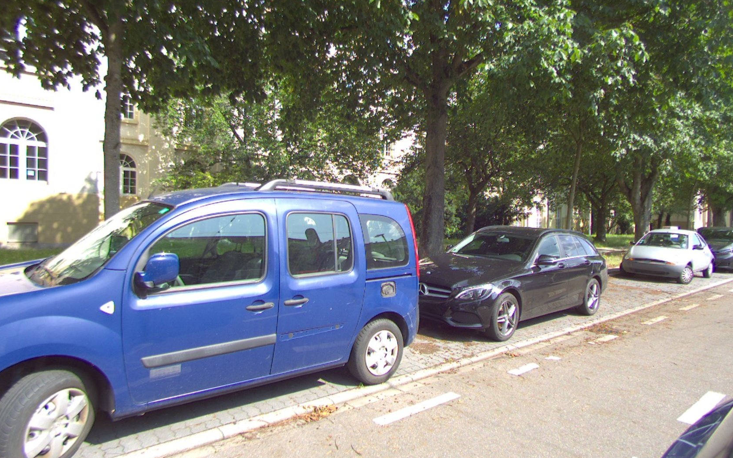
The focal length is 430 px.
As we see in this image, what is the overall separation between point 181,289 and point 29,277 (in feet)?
5.26

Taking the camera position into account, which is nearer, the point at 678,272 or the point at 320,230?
the point at 320,230

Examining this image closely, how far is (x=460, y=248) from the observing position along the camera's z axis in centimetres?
767

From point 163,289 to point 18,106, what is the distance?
1584cm

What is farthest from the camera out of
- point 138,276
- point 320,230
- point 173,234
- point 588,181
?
point 588,181

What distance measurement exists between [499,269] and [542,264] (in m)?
0.90

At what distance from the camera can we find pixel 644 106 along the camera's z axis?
11163 millimetres

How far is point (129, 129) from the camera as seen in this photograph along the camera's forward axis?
23.3 m

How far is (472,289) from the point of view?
589 cm

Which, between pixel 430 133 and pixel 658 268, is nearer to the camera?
pixel 430 133

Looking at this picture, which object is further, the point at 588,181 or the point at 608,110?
the point at 588,181

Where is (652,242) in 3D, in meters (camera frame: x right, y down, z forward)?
(8.38, 0.37, 13.29)

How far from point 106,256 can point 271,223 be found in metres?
1.17

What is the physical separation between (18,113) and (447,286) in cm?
1699

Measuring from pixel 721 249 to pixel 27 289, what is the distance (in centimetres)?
1916

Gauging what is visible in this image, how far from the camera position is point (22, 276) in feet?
9.44

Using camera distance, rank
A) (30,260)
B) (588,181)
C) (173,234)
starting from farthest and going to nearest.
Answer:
(588,181)
(30,260)
(173,234)

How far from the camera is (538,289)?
6345 mm

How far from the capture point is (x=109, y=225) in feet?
12.7

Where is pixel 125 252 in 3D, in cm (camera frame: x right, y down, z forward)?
(-157, 14, 275)

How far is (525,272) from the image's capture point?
616 centimetres

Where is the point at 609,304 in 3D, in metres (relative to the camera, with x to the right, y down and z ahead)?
(4.74, 1.42, 8.79)

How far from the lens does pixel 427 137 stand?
11413 millimetres
